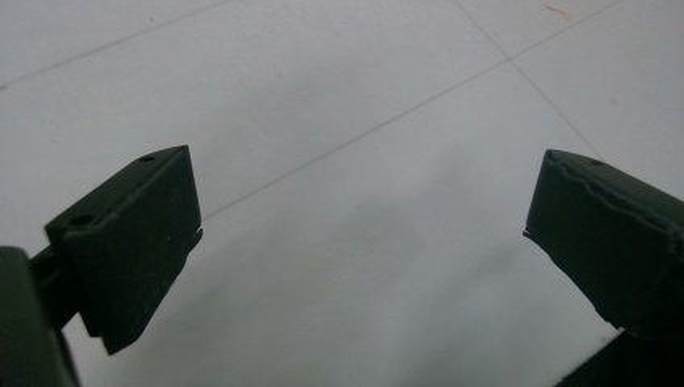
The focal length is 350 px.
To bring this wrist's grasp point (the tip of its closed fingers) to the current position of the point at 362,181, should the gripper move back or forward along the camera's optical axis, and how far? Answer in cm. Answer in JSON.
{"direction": "forward", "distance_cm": 2.5}

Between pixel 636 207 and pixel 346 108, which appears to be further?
pixel 346 108

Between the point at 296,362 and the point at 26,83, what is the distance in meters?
0.151

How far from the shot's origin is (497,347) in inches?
4.47

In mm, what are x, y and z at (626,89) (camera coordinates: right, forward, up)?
(127, 155, 47)

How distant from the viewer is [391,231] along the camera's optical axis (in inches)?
4.95

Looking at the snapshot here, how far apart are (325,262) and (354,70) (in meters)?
0.083

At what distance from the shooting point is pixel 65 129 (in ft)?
0.436

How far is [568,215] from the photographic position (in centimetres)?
7.5

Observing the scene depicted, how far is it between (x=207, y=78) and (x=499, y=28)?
0.443 feet

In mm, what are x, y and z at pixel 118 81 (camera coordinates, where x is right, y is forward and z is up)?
(-92, 142, 46)

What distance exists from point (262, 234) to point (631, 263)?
0.329ft

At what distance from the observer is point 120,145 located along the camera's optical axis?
0.433 feet

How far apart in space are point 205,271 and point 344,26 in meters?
0.120

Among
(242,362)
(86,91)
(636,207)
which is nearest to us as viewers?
(636,207)

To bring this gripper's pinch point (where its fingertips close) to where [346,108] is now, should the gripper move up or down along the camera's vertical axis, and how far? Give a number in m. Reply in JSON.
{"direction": "up", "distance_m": 0.030}

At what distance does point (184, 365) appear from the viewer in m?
0.107

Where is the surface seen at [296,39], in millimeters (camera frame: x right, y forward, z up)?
(-21, 155, 69)

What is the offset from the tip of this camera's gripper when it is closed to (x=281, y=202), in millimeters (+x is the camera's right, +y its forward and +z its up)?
(-27, 20, -8)

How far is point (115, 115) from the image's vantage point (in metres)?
0.137

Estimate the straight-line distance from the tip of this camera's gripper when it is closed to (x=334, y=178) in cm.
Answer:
2.6

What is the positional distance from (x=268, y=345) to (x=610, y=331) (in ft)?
0.376

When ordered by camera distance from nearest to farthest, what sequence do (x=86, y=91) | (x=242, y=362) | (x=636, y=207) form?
(x=636, y=207)
(x=242, y=362)
(x=86, y=91)

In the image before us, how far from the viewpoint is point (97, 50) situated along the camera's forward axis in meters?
0.147

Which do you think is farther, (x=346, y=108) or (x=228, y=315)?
(x=346, y=108)

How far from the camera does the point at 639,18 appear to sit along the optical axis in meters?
0.171
